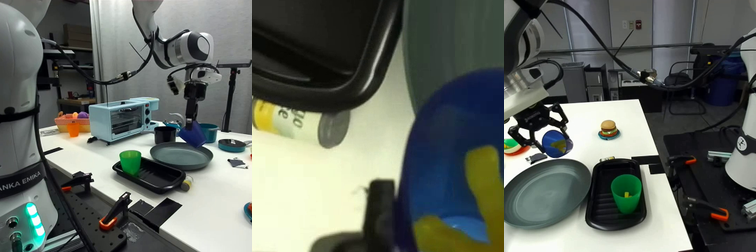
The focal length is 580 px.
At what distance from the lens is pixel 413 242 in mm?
140

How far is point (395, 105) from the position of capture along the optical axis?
32.9cm

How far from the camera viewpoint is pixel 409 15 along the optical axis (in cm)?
27.9

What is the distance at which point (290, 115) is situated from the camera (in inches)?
12.85

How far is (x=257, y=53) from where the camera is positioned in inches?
13.13

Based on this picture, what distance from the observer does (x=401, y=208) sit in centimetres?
14.6

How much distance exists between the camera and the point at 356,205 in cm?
35.6

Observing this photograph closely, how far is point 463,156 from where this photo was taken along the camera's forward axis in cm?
17.7

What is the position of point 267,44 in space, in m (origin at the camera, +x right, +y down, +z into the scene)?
(-0.064, -0.047, 0.343)

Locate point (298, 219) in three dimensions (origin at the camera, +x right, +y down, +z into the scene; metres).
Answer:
(-0.051, 0.060, 0.376)

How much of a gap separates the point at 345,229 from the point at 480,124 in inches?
8.23

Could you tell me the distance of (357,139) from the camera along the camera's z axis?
1.127 feet

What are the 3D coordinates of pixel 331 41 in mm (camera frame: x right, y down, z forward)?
(-26, -48, 331)
